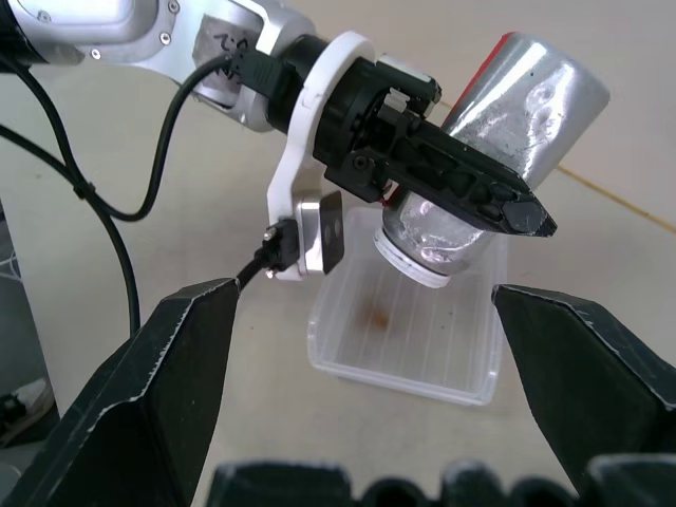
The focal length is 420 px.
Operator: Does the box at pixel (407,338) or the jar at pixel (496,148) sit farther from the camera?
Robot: box
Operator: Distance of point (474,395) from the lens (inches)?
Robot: 9.2
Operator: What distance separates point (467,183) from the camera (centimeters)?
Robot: 16.2
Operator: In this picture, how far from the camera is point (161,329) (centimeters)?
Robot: 6.8
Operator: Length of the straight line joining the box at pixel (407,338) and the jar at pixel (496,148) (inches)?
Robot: 5.2
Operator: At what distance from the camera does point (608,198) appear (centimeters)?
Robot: 30.6
